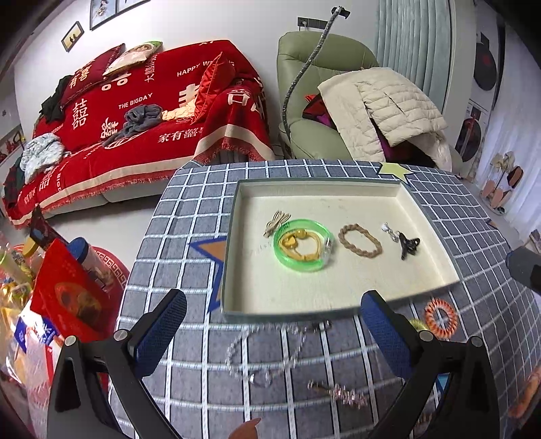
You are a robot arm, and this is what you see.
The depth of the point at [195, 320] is 200 millimeters.
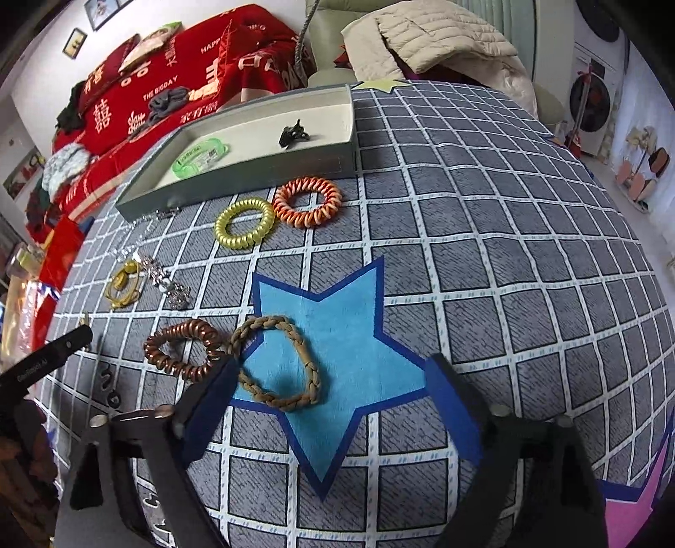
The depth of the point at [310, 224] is 183 millimeters.
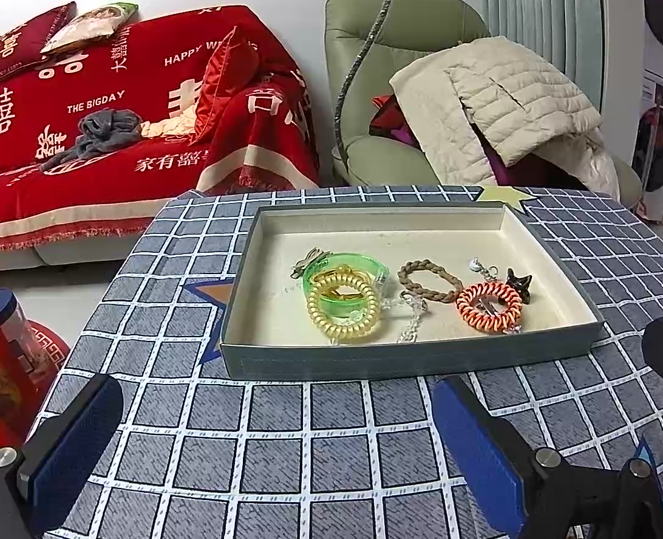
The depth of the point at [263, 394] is 241 millimeters.
